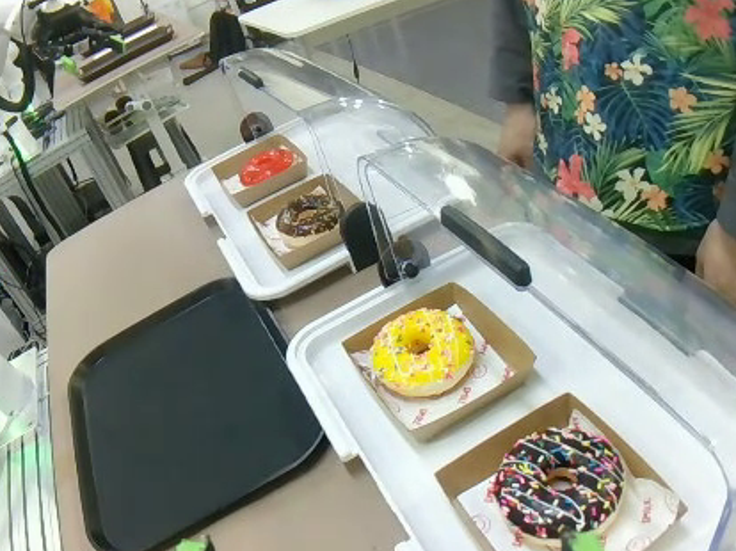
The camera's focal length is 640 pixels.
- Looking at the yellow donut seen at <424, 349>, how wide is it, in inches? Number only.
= 3.6
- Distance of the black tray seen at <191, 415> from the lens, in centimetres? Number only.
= 65.3
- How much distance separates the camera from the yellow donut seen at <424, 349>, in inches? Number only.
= 23.0
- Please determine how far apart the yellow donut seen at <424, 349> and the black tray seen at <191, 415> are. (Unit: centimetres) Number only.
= 25.4
